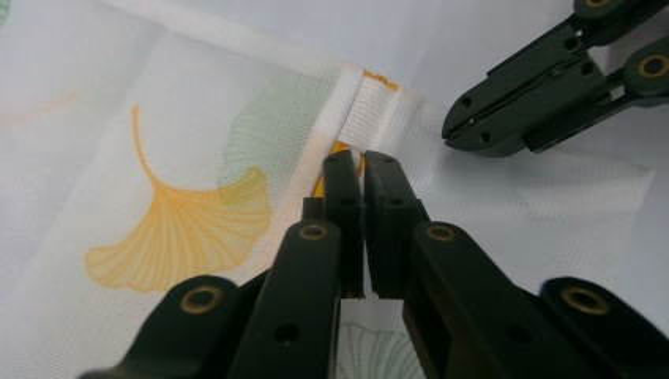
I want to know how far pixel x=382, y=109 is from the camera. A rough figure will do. Roughly 11 cm.
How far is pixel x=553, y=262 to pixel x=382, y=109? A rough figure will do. Roughly 7 cm.
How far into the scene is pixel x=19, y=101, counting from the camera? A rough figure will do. Roughly 11 cm.
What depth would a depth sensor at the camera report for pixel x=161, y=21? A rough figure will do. Roughly 12 cm.
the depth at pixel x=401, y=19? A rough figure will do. Roughly 13 cm.
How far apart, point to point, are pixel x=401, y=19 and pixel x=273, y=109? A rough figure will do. Roughly 6 cm.
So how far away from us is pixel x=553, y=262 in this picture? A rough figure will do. Roughly 11 cm.
